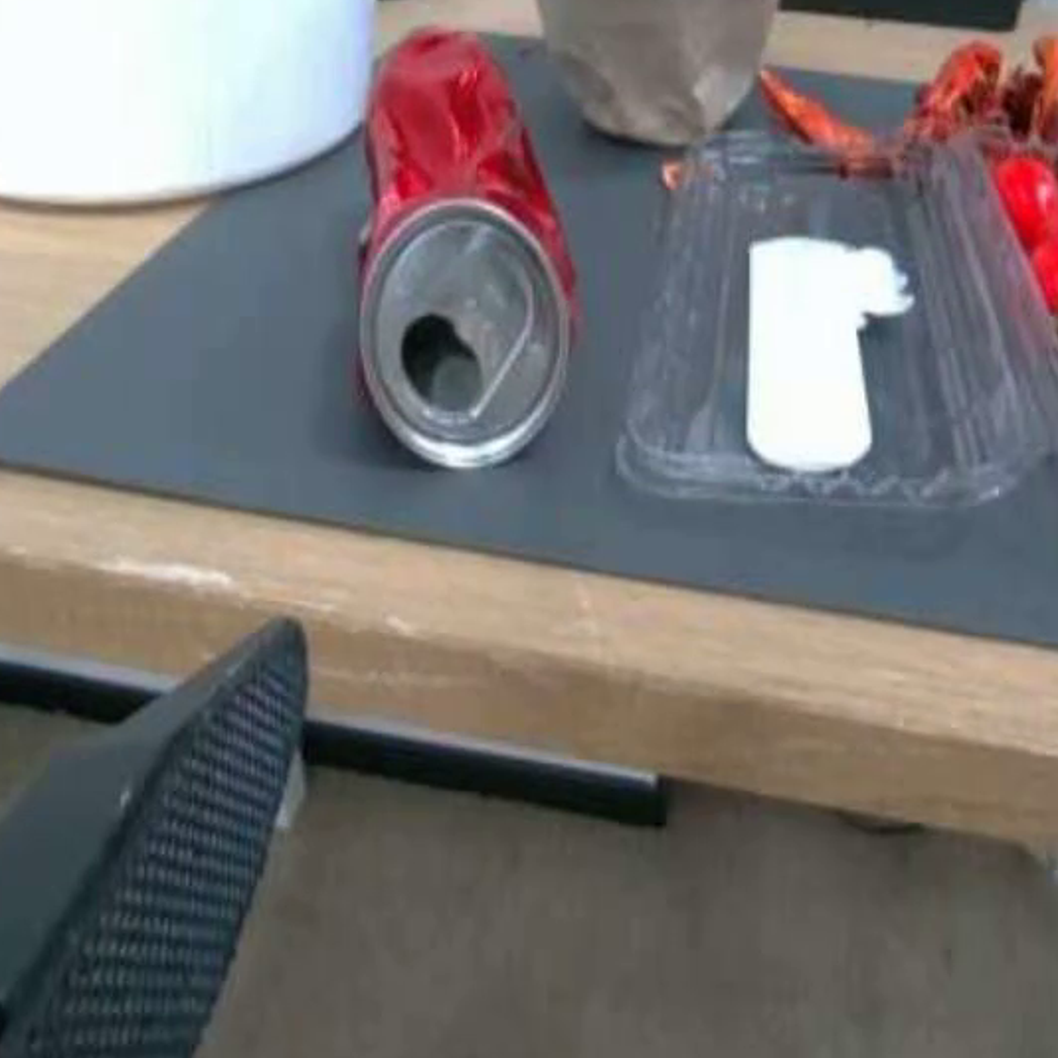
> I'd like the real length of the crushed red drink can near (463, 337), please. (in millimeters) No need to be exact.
126
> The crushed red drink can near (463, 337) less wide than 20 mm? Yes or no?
No
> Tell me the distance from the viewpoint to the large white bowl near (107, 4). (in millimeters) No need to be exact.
328
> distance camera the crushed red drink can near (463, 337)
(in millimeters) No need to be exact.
247
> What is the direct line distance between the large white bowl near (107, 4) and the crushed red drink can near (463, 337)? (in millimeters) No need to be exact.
185
